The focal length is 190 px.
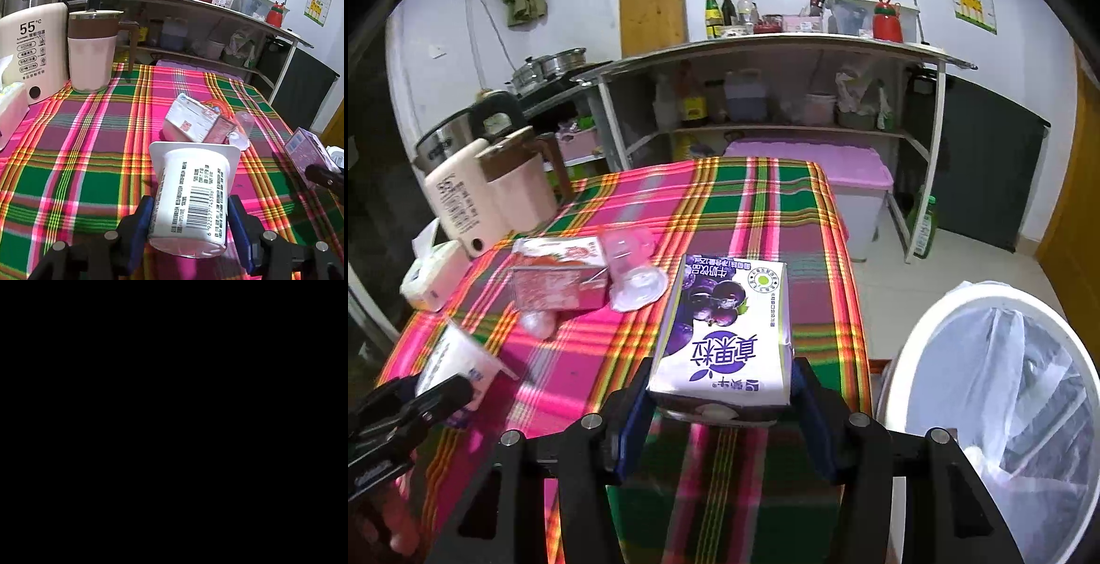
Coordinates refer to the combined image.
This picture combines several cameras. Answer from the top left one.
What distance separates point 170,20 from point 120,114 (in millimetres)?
965

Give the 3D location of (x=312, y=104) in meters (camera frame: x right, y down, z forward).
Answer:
(1.130, -0.308, 1.160)

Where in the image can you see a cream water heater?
(33, 47)

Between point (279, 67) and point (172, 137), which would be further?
point (279, 67)

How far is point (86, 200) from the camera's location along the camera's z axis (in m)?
0.14

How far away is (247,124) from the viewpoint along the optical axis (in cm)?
21.8

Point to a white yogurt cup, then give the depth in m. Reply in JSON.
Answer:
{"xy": [195, 182], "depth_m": 0.100}

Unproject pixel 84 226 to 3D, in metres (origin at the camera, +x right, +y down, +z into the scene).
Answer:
(-0.072, 0.067, 0.124)

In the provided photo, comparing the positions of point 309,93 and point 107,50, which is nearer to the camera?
point 107,50

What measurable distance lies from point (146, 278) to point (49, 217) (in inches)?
3.69

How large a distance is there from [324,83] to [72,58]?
1.58 m

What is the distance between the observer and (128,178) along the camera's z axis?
6.67 inches

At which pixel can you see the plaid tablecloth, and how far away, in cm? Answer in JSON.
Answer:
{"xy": [78, 179], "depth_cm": 15.7}

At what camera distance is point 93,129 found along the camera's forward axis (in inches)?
8.39

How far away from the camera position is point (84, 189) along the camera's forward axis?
0.493ft

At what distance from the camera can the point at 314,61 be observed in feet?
3.16

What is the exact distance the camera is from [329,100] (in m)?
1.12

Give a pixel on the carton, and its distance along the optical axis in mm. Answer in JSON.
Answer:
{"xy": [309, 152], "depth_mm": 169}

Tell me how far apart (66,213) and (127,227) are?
0.08m

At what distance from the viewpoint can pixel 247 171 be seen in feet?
0.66

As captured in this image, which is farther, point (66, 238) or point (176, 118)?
point (176, 118)

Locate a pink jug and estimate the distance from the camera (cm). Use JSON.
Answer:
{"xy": [91, 56], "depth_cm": 24.0}
